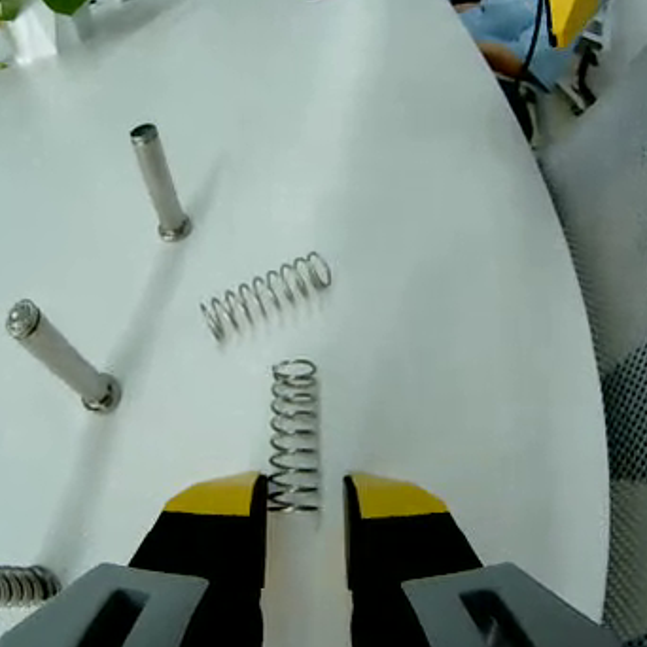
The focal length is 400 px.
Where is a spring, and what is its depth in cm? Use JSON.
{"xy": [296, 432], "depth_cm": 13.4}
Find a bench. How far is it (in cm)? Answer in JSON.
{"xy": [432, 203], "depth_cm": 19.7}
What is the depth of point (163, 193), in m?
0.165
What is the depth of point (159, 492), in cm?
12.2
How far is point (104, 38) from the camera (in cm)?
41.5
